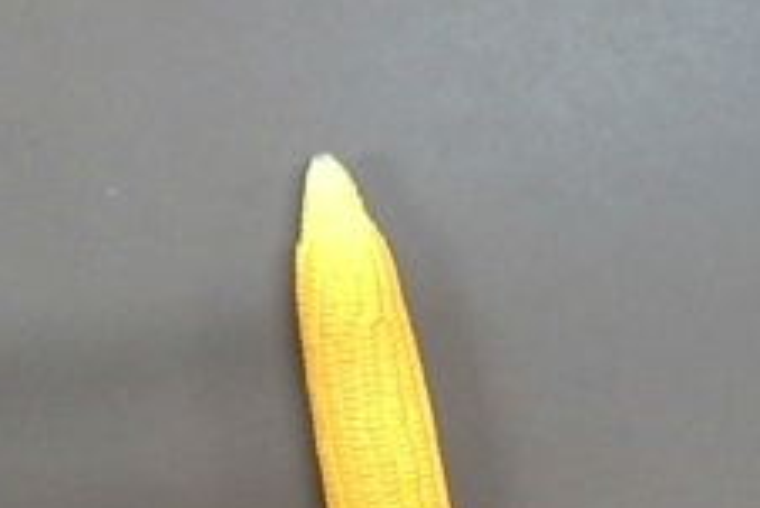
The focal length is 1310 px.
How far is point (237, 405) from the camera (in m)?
0.561
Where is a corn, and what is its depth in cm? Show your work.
Pixel: (385, 482)
Edges: (314, 414), (430, 395)
Apparent span = √((430 - 314)² + (414 - 395)²) = 118 px
True span ≈ 4.8 cm
Distance = focal length · true span / apparent span = 1310 · 4.8 / 118 = 53.3 cm
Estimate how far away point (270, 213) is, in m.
0.546
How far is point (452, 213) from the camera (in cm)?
54.4
